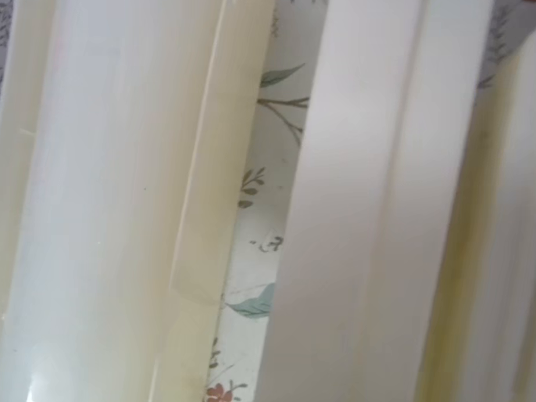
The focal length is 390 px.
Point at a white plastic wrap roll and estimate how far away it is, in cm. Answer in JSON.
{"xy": [138, 3], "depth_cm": 13.1}
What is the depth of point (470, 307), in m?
0.094
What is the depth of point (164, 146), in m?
0.135
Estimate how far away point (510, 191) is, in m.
0.090
